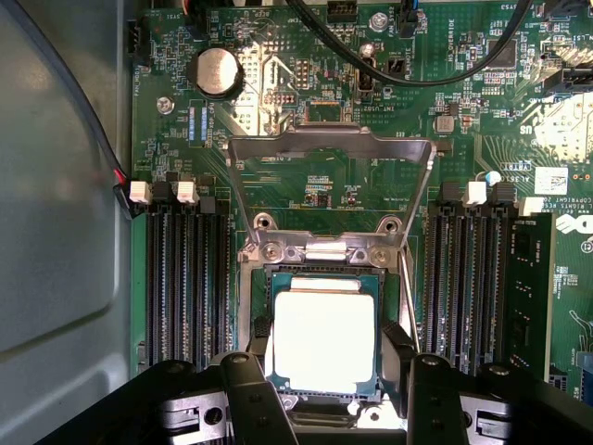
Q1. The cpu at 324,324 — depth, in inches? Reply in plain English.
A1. The depth of the cpu at 324,324 is 6.1 inches.

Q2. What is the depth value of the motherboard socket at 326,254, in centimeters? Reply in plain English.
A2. The distance between the lens and the motherboard socket at 326,254 is 15.7 centimeters.

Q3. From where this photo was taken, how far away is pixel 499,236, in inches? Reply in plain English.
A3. The range from the camera to pixel 499,236 is 6.0 inches.

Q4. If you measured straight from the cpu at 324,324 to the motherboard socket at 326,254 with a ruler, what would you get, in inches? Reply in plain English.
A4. The distance of the cpu at 324,324 from the motherboard socket at 326,254 is about 1.2 inches.

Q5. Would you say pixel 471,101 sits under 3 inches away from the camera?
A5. no

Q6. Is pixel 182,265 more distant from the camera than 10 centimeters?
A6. yes

